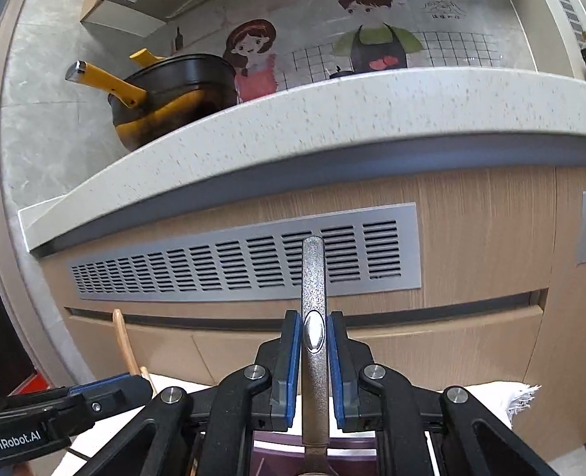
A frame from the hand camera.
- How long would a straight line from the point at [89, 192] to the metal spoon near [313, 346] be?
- 0.35 metres.
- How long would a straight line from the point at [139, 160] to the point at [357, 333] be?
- 0.30 metres.
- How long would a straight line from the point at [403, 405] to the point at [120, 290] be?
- 0.43 metres.
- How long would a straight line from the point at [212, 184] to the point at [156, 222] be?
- 0.10 metres.
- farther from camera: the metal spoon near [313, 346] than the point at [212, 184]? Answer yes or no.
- No.
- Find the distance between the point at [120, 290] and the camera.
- 0.36 metres.
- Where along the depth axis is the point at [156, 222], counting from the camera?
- 0.30 metres.
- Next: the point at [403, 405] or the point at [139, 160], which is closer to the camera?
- The point at [403, 405].
